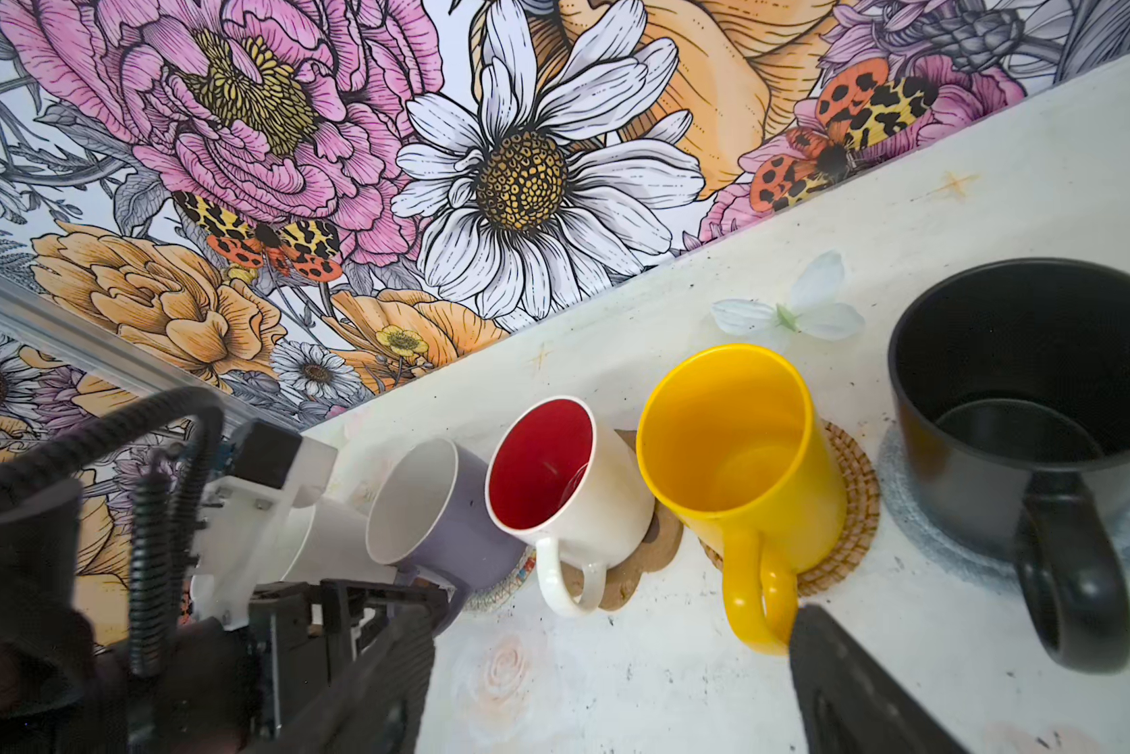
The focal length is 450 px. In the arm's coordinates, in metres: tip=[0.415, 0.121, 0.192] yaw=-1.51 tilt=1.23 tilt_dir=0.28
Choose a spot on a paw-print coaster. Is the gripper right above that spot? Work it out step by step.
Paw-print coaster: pixel (648, 555)
Spot straight below the gripper: (808, 715)
Error right in the picture: about -0.077 m
Error up in the picture: about 0.083 m
Picture right, in the arm's axes = (cos(yaw), sin(yaw)) = (cos(-1.51), sin(-1.51)) = (0.061, -0.998)
Picture up, in the arm's axes = (-sin(yaw), cos(yaw)) = (0.998, 0.061)
Move = error right * picture right + error up * picture up = -0.077 * (0.061, -0.998) + 0.083 * (0.998, 0.061) = (0.078, 0.082) m
Goal = tip + move = (0.415, 0.121) + (0.078, 0.082) = (0.493, 0.203) m
Length of the move = sqrt(0.078^2 + 0.082^2) = 0.113 m
Lined up (within 0.02 m)? 0.113 >= 0.02, so no
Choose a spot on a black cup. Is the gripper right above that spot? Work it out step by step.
Black cup: pixel (1047, 391)
Spot straight below the gripper: (808, 715)
Error right in the picture: about 0.141 m
Error up in the picture: about 0.103 m
Picture right, in the arm's axes = (cos(yaw), sin(yaw)) = (cos(-1.51), sin(-1.51)) = (0.061, -0.998)
Picture up, in the arm's axes = (-sin(yaw), cos(yaw)) = (0.998, 0.061)
Move = error right * picture right + error up * picture up = 0.141 * (0.061, -0.998) + 0.103 * (0.998, 0.061) = (0.111, -0.134) m
Goal = tip + move = (0.415, 0.121) + (0.111, -0.134) = (0.526, -0.013) m
Length of the move = sqrt(0.111^2 + (-0.134)^2) = 0.174 m
Lined up (within 0.02 m)? 0.174 >= 0.02, so no
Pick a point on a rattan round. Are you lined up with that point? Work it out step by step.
Rattan round: pixel (852, 519)
Spot straight below the gripper: (808, 715)
Error right in the picture: about 0.046 m
Error up in the picture: about 0.078 m
Picture right, in the arm's axes = (cos(yaw), sin(yaw)) = (cos(-1.51), sin(-1.51)) = (0.061, -0.998)
Picture up, in the arm's axes = (-sin(yaw), cos(yaw)) = (0.998, 0.061)
Move = error right * picture right + error up * picture up = 0.046 * (0.061, -0.998) + 0.078 * (0.998, 0.061) = (0.081, -0.041) m
Goal = tip + move = (0.415, 0.121) + (0.081, -0.041) = (0.496, 0.080) m
Length of the move = sqrt(0.081^2 + (-0.041)^2) = 0.091 m
Lined up (within 0.02 m)? 0.091 >= 0.02, so no
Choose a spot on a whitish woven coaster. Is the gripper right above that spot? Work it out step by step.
Whitish woven coaster: pixel (504, 588)
Spot straight below the gripper: (808, 715)
Error right in the picture: about -0.200 m
Error up in the picture: about 0.084 m
Picture right, in the arm's axes = (cos(yaw), sin(yaw)) = (cos(-1.51), sin(-1.51)) = (0.061, -0.998)
Picture up, in the arm's axes = (-sin(yaw), cos(yaw)) = (0.998, 0.061)
Move = error right * picture right + error up * picture up = -0.200 * (0.061, -0.998) + 0.084 * (0.998, 0.061) = (0.072, 0.205) m
Goal = tip + move = (0.415, 0.121) + (0.072, 0.205) = (0.487, 0.326) m
Length of the move = sqrt(0.072^2 + 0.205^2) = 0.217 m
Lined up (within 0.02 m)? 0.217 >= 0.02, so no
